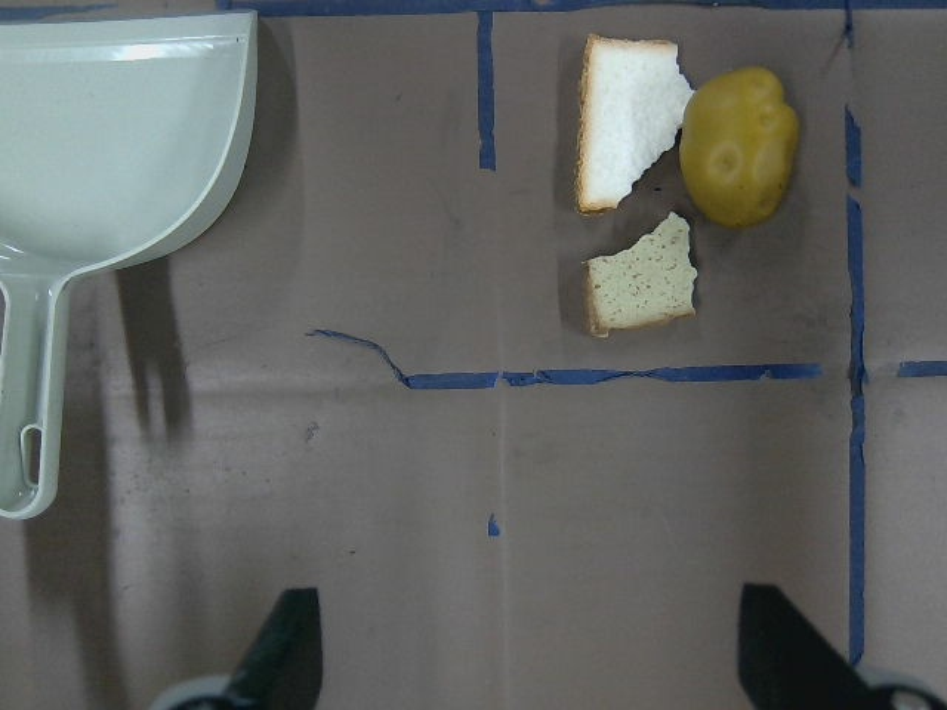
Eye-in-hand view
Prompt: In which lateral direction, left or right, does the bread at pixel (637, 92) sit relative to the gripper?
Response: Right.

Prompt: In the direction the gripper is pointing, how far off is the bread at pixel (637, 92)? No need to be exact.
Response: Approximately 0.29 m.

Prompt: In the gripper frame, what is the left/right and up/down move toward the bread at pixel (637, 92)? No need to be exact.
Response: Right: 0.09 m, up: 0.19 m.

